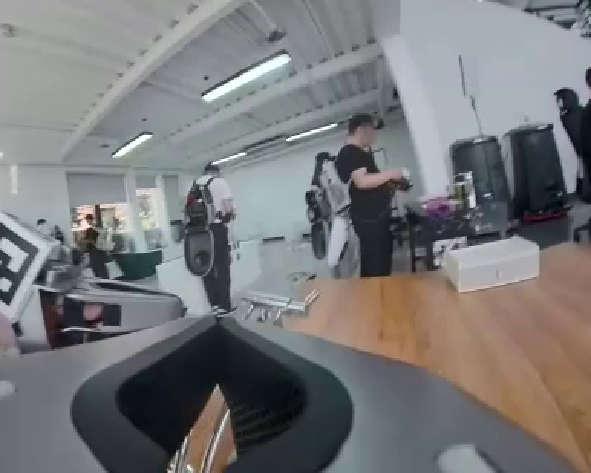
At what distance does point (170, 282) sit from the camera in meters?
2.69

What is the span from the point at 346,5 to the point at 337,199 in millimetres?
2207

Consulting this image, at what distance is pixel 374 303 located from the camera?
2.321ft

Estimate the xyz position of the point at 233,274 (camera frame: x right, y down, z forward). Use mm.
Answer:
(-839, 547, 3138)

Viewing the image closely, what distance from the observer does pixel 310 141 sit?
5340 mm

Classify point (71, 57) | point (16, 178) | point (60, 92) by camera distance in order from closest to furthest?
point (71, 57)
point (60, 92)
point (16, 178)

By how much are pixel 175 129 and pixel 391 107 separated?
4.88 metres

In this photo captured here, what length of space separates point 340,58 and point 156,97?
9.174 ft

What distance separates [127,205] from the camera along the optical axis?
171.60 inches

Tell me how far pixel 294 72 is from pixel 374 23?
1.37 metres

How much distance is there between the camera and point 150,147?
405.5cm

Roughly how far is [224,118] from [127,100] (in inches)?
68.30

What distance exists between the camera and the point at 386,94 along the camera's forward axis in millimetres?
4146

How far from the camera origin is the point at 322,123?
4991 millimetres

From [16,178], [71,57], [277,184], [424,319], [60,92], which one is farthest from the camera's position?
[277,184]

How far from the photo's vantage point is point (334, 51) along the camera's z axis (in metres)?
2.75

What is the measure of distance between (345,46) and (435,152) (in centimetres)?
186.5

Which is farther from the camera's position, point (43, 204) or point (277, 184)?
point (277, 184)

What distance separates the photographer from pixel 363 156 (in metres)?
1.73

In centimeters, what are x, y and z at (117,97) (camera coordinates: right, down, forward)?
(-204.9, -166.9, 188.8)

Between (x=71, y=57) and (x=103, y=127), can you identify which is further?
(x=103, y=127)

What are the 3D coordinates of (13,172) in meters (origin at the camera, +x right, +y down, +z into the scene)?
(-4.961, -1.013, 2.044)
